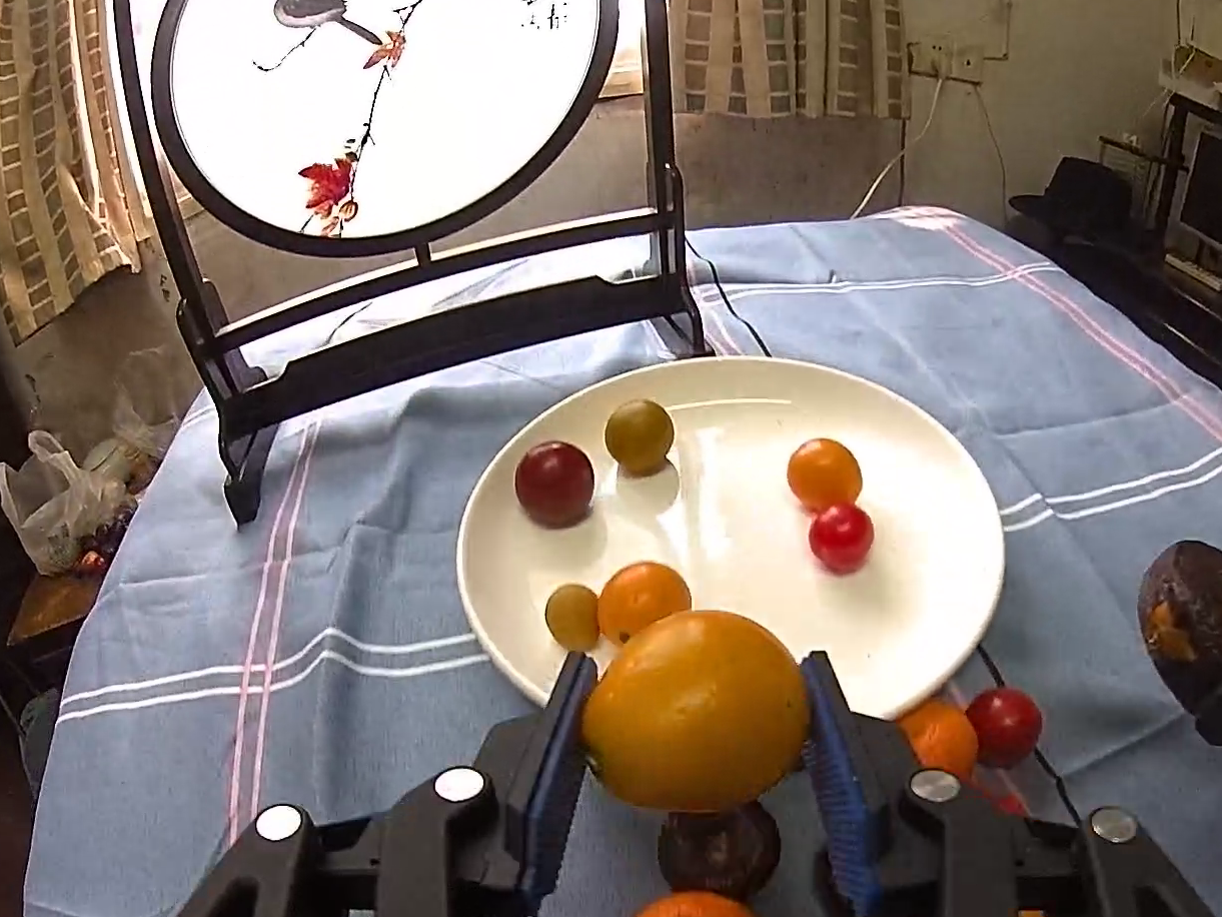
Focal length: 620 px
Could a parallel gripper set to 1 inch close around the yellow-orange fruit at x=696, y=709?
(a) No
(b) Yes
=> a
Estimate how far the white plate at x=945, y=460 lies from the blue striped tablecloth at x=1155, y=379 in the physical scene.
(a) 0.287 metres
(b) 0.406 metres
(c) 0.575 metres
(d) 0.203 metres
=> a
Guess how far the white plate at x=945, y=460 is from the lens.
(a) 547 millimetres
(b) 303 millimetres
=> b
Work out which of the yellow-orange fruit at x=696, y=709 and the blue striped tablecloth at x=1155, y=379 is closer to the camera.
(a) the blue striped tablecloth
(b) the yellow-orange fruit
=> b
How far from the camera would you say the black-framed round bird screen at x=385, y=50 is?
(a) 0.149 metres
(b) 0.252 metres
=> b
